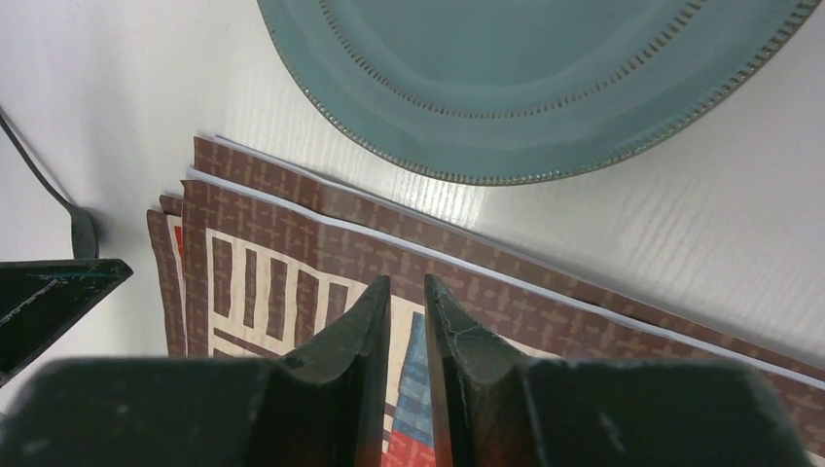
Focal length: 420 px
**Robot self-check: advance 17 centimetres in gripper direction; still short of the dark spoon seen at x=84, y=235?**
No

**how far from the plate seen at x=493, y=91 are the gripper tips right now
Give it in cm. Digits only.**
8.7

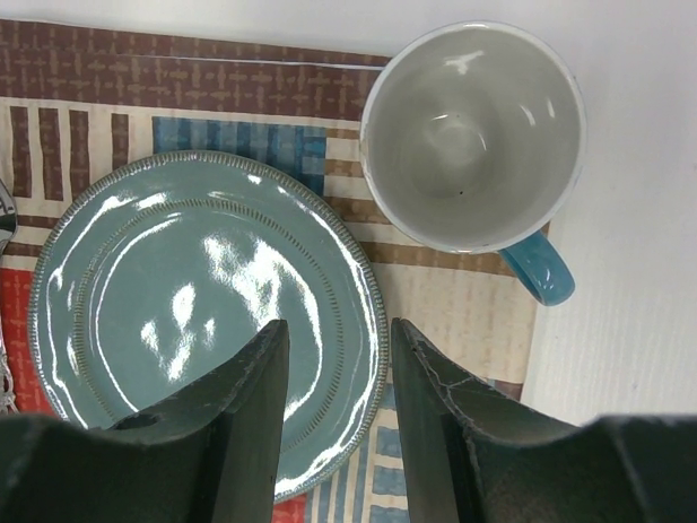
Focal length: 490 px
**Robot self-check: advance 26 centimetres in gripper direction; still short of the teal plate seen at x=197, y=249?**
No

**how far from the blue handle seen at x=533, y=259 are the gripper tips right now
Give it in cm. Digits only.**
9.5

